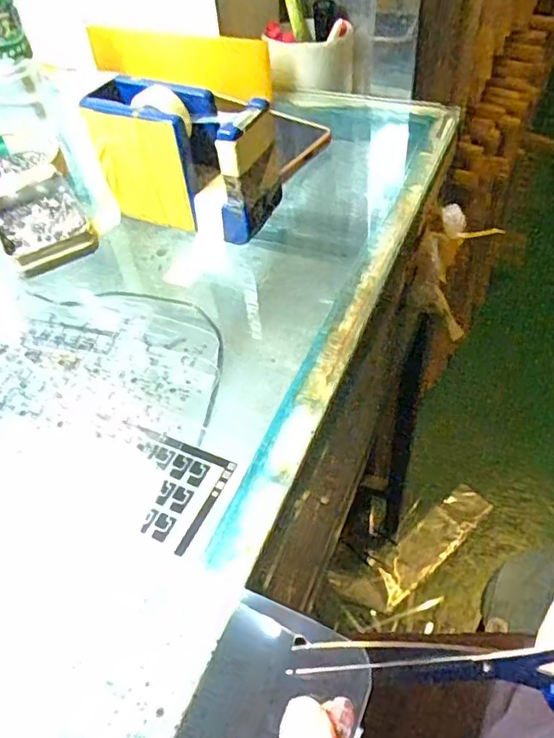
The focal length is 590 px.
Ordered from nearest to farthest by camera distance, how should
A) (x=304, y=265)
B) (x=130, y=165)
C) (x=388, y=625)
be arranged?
(x=130, y=165) < (x=304, y=265) < (x=388, y=625)

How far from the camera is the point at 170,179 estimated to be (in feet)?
1.240

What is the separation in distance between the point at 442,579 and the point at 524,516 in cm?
20.2

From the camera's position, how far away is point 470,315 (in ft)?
3.898

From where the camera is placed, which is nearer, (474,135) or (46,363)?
(46,363)

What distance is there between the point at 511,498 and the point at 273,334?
724 mm

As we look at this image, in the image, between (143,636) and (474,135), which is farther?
(474,135)

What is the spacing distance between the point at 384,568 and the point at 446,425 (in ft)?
1.014

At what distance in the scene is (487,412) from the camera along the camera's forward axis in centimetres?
115.5

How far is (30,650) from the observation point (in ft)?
0.772

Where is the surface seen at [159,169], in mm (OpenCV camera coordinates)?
(-75, -127, 375)

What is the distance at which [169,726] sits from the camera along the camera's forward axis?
0.213 meters

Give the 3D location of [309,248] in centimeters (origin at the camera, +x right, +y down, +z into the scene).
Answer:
(3.5, -13.2, 64.4)

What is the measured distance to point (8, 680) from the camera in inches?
9.00

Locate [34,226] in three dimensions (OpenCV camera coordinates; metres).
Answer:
(-0.175, -0.103, 0.424)

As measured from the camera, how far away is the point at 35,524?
0.273m

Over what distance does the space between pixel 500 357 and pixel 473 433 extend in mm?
177

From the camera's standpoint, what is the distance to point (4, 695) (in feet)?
0.739

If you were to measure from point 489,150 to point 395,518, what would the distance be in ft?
2.194

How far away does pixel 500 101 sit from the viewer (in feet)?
3.503

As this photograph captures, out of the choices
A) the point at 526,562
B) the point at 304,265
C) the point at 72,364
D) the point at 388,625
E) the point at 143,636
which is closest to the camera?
the point at 143,636

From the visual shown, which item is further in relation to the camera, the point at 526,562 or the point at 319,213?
the point at 319,213

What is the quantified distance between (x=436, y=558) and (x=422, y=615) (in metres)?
0.103
